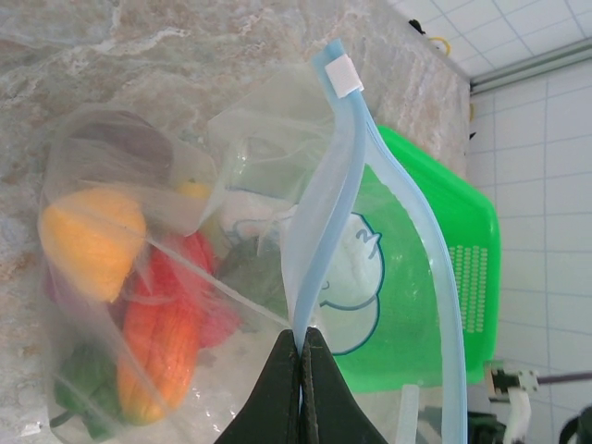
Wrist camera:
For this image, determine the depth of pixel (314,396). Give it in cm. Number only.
6.3
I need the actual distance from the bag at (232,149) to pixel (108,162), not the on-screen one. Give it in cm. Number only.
10.9
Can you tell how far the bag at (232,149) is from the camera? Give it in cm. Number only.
34.6
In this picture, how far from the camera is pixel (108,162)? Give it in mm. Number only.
290
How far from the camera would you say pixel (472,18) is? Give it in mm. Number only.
624
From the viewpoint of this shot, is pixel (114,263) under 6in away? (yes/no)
no
